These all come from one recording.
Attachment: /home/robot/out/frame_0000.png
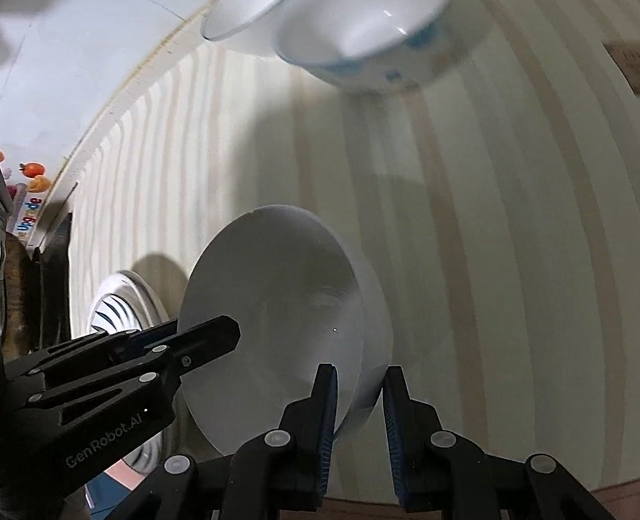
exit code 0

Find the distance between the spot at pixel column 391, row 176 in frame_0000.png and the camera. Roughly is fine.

196 millimetres

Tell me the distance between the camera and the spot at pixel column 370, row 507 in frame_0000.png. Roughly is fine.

175 millimetres

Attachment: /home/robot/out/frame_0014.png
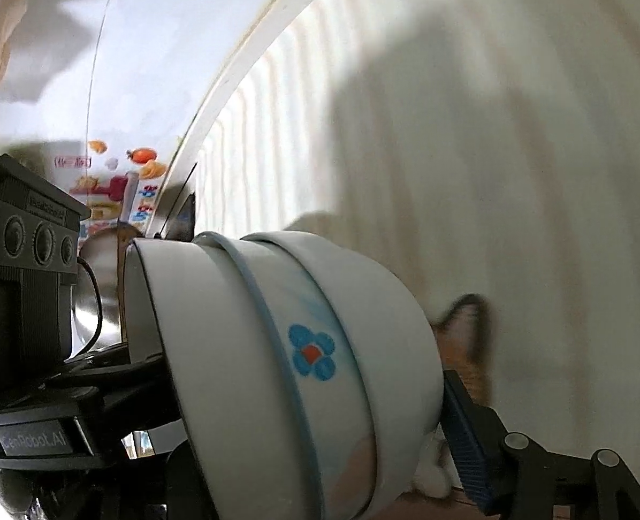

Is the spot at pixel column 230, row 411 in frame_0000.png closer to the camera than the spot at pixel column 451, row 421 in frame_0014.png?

nope

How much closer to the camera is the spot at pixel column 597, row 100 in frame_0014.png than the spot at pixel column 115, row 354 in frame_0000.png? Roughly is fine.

43 millimetres

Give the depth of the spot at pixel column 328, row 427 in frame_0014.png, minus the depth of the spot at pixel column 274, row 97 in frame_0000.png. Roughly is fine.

-187 millimetres

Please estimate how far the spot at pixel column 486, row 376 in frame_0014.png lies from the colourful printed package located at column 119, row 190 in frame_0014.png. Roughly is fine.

766 millimetres

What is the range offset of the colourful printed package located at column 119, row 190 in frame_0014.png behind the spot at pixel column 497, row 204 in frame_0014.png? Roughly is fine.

496 millimetres

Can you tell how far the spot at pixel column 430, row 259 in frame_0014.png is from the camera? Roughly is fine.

180 millimetres

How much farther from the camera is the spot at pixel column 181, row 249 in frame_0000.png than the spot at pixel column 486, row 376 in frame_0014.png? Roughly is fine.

145 millimetres

